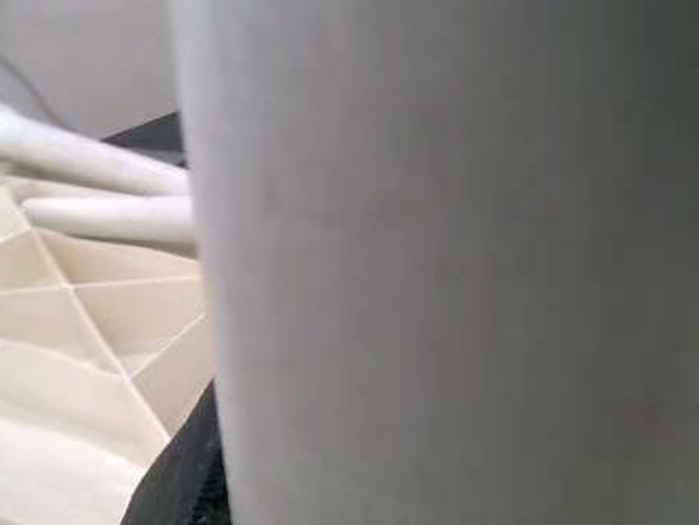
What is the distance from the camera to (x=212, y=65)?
5.3 centimetres

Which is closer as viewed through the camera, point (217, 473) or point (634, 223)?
point (634, 223)

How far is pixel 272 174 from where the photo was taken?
0.052 metres

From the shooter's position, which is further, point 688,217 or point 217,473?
point 217,473

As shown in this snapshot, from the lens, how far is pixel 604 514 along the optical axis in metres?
0.055

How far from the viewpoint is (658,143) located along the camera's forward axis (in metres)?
0.044

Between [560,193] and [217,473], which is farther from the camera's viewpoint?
[217,473]

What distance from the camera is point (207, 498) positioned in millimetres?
66

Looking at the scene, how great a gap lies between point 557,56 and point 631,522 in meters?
0.041

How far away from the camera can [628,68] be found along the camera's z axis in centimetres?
4.3

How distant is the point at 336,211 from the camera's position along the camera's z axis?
5.0 cm

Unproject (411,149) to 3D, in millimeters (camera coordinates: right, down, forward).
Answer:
(5, -8, 47)

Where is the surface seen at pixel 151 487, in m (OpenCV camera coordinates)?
(-0.022, 0.025, 0.071)

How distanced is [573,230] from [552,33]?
1.4 centimetres

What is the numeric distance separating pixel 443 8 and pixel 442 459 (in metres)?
0.036

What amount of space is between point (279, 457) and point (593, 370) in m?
0.030

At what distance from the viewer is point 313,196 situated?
0.167 ft

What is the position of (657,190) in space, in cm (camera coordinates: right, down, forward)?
(2.2, -0.5, 4.5)

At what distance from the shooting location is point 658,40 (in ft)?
0.138
